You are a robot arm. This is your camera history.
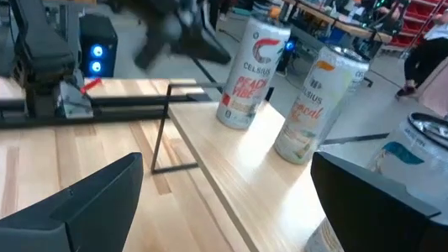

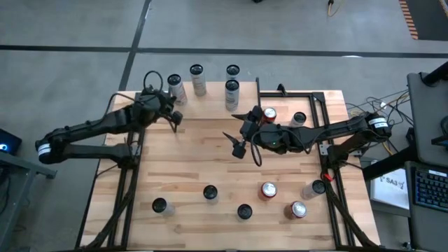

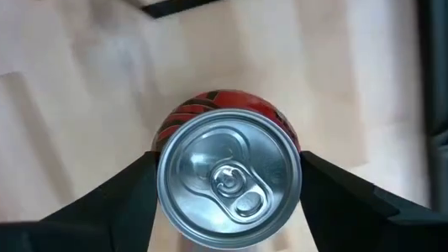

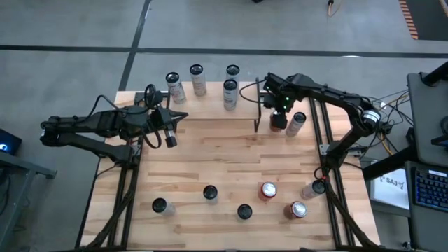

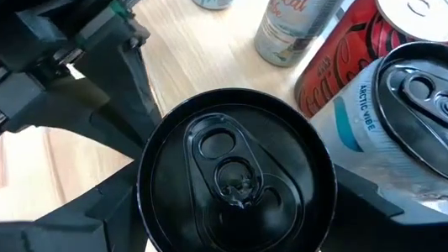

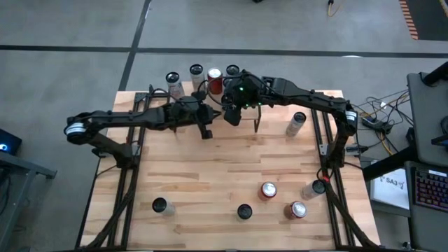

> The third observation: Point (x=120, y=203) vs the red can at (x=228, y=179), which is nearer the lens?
point (x=120, y=203)
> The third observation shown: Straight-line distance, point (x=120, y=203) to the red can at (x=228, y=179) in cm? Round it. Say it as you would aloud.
five centimetres
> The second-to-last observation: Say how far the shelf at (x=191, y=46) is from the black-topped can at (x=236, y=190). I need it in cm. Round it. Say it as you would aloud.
twenty-three centimetres
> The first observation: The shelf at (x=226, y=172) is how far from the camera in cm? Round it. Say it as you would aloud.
thirty-three centimetres
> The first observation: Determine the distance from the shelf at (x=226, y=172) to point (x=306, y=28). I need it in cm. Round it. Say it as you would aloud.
three hundred sixty-seven centimetres
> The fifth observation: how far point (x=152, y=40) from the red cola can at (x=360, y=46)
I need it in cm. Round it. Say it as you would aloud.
nineteen centimetres
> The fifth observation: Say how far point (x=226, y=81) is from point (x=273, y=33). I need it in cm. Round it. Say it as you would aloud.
six centimetres
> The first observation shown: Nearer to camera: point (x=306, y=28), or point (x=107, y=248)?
point (x=107, y=248)
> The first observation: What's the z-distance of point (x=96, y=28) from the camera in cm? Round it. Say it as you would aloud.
one hundred eighty-five centimetres
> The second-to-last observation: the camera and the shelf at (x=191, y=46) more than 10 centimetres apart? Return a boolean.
true
